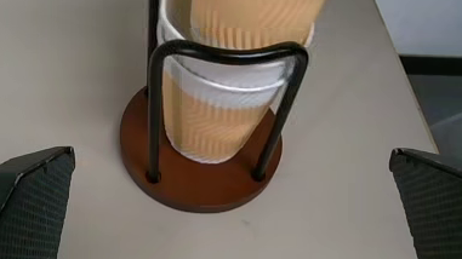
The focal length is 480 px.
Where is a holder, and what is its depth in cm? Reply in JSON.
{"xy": [187, 185], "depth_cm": 28.1}
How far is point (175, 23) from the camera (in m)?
0.236
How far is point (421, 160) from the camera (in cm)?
9.3
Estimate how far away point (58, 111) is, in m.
0.309
